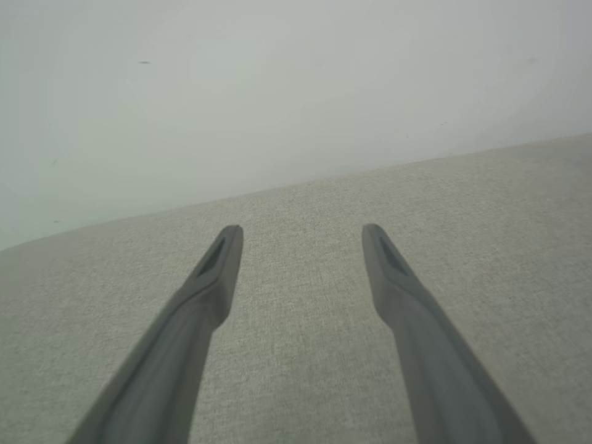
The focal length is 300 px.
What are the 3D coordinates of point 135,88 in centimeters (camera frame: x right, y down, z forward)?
(-25.1, -21.0, 47.2)

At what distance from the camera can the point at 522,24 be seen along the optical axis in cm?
45.8

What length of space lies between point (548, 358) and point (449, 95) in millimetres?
495

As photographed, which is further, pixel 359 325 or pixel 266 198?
pixel 266 198

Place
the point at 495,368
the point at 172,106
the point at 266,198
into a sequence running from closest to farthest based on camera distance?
the point at 495,368 < the point at 266,198 < the point at 172,106

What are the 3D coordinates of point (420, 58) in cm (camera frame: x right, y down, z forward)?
(21.0, -27.4, 47.8)

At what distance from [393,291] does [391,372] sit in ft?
0.34

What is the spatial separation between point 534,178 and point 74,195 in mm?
704

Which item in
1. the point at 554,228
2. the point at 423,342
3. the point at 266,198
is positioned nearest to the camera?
the point at 423,342

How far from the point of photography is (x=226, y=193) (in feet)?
1.89

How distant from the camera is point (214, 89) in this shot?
0.48m

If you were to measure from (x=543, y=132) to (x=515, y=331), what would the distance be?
604mm

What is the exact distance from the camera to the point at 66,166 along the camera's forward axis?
1.735 ft

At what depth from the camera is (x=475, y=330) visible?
0.546ft

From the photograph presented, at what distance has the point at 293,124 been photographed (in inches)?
20.47

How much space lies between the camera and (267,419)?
15.2 cm

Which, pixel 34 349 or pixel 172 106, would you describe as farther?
pixel 172 106

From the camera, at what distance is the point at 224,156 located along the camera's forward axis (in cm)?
54.0

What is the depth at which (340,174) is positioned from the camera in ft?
1.88

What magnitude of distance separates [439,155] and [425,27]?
229mm

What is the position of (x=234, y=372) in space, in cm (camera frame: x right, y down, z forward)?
(-3.5, 8.6, 17.6)

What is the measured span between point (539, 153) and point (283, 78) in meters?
0.38

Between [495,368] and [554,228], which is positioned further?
[554,228]
